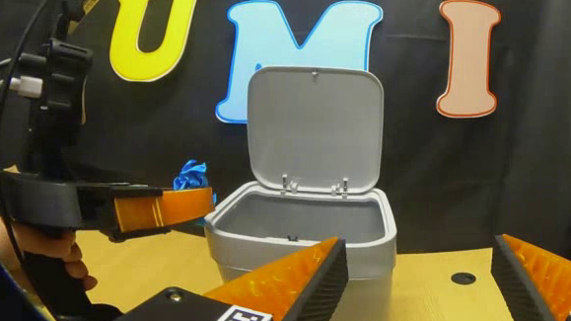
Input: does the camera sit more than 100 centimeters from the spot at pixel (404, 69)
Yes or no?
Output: no
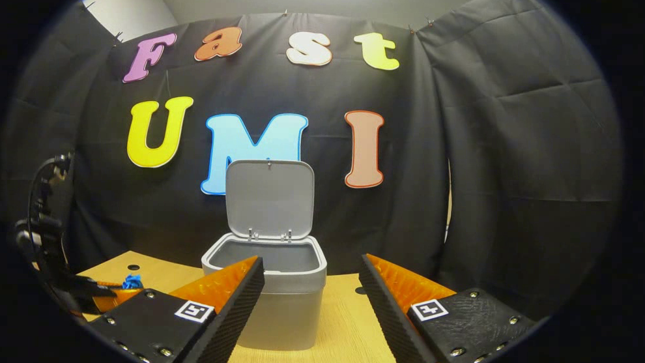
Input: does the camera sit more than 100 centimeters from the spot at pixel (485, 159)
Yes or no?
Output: no
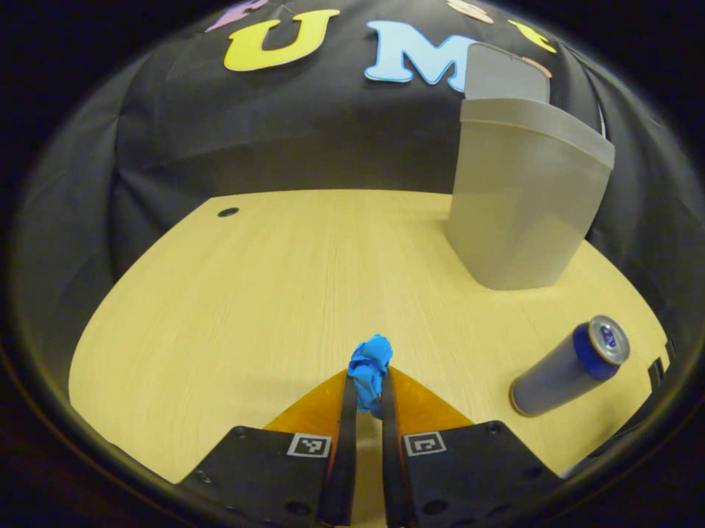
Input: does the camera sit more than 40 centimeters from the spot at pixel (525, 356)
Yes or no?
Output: no
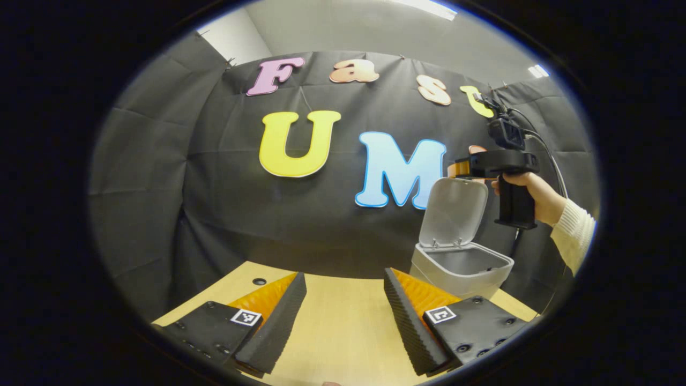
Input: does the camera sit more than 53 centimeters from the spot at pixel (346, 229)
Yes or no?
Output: yes
